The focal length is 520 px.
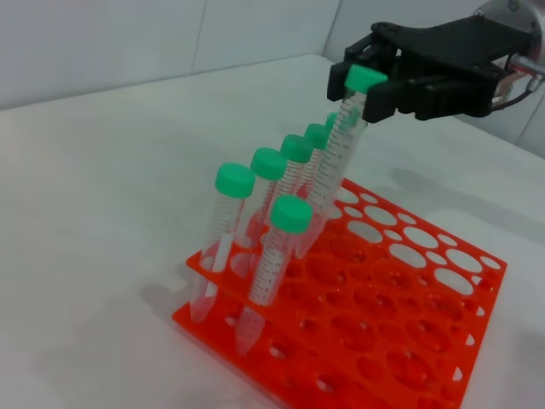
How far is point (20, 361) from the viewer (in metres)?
0.284

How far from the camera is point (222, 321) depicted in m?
0.337

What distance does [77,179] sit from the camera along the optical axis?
43.9 centimetres

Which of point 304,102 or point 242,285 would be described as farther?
point 304,102

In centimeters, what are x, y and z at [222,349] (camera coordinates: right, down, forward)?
(-2.7, 8.8, 32.0)

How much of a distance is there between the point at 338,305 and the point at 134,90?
16.08 inches

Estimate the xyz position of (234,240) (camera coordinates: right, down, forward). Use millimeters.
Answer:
(-20, 21, 323)

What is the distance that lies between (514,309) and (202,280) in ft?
0.998

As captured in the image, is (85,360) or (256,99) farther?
(256,99)

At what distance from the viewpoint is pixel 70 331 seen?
309 mm

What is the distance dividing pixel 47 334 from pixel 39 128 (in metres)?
0.251

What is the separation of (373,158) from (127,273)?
397 millimetres

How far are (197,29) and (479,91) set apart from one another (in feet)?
1.515

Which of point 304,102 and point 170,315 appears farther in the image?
point 304,102

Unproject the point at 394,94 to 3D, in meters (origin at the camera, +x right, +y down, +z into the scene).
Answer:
(0.075, -0.066, 0.306)

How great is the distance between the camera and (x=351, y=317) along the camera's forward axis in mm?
320

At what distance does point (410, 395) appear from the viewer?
26.9 centimetres

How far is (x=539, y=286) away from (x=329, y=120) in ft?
0.948

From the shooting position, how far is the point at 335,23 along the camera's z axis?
100.6 cm

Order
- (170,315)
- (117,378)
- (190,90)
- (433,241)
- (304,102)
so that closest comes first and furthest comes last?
(117,378)
(170,315)
(433,241)
(190,90)
(304,102)

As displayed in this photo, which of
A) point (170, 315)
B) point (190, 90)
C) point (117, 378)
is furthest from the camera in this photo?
point (190, 90)

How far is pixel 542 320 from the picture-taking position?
1.523 feet

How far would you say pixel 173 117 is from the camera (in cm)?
59.4
